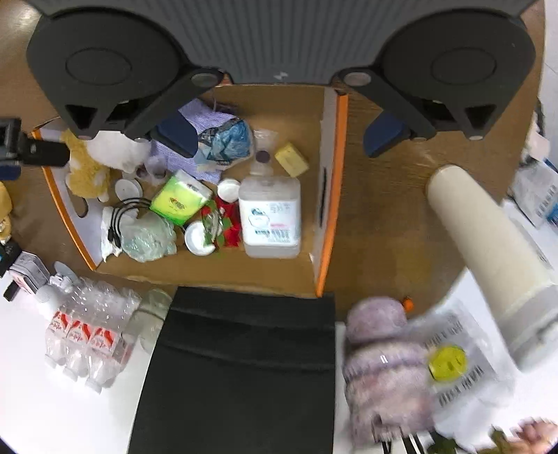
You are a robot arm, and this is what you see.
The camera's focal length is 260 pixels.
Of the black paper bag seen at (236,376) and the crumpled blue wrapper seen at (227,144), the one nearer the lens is the crumpled blue wrapper.
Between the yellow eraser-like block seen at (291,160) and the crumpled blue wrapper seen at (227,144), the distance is 6.8 cm.
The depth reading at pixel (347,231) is 32.9 cm.
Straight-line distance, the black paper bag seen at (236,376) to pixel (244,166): 26.5 cm.
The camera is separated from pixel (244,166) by 27.7 cm.
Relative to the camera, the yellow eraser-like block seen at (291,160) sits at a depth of 26.3 cm.
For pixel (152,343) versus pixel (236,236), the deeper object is pixel (152,343).
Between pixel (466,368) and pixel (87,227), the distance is 64.8 cm.
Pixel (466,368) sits 30.6 cm from the camera.
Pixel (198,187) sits 28.2 cm from the camera.
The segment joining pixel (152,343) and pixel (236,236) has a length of 30.5 cm.
